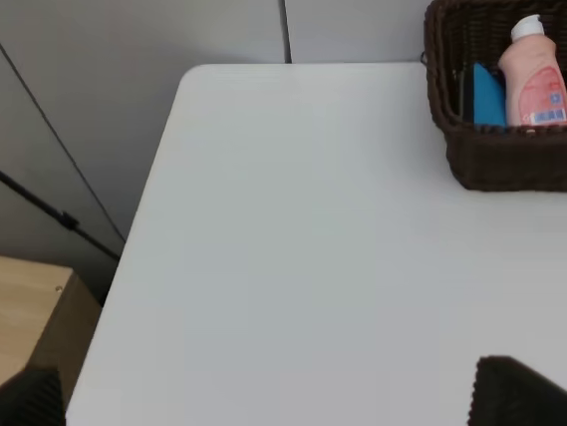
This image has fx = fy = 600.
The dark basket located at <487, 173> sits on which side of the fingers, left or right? Right
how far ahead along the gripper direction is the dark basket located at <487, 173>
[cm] 39.3 cm
